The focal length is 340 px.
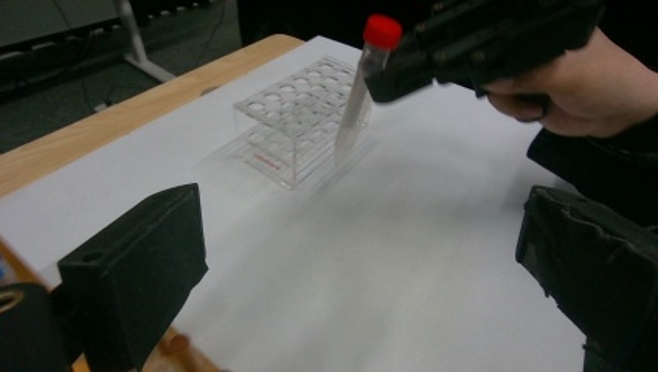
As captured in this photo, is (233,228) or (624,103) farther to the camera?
(233,228)

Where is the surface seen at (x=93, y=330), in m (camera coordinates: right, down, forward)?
(-0.043, 0.026, 0.061)

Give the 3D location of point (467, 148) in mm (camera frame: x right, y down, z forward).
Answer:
(180, -50, 435)

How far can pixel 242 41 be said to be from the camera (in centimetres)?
155.2

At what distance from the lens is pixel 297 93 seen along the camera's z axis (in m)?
0.363

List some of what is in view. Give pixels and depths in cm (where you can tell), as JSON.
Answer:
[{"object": "held tube", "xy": [356, 109], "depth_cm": 23.5}, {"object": "clear rack", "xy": [300, 123]}]

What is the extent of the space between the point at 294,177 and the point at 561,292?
0.942 ft

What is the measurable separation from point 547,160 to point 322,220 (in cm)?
24.5

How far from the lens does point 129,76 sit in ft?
5.307

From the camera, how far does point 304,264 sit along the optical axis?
0.981 feet

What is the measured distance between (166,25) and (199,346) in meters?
2.337

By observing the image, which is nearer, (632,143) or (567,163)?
(632,143)

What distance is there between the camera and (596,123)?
0.244m

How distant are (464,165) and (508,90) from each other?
205mm

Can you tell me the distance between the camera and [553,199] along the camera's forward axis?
80 mm

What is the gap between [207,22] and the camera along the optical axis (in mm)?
2161

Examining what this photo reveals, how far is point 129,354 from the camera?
6.4 cm

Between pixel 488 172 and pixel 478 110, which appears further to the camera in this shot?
pixel 478 110
